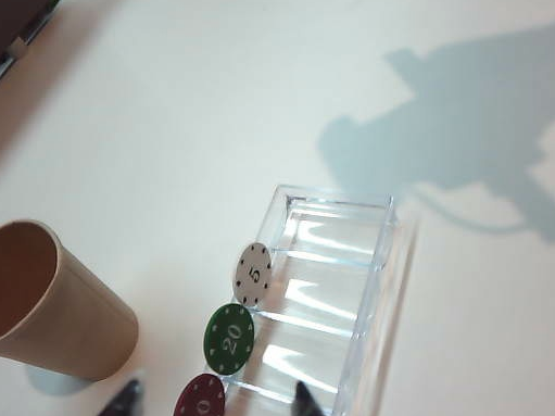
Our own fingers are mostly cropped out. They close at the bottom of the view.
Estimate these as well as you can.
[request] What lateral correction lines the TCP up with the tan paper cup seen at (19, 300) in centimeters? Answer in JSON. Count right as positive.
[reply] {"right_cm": -14.2}
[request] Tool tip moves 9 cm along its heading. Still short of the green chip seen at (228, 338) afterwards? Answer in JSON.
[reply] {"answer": true}
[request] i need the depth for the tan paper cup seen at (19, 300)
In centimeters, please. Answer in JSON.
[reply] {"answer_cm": 30.3}
